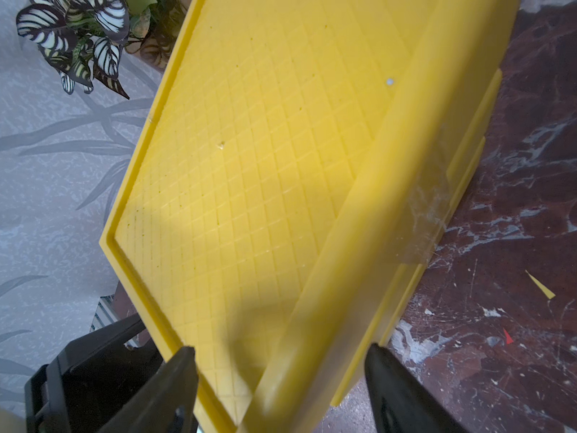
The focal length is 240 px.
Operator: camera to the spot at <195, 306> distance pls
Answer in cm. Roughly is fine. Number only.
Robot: 12
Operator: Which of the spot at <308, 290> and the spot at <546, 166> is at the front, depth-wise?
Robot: spot at <308, 290>
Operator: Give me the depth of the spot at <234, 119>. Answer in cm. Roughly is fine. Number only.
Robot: 13
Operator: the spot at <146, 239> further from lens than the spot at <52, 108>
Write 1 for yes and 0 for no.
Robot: 0
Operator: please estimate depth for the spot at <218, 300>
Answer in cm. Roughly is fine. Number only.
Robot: 11
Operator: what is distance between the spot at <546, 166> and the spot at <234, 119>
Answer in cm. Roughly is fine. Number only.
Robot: 28
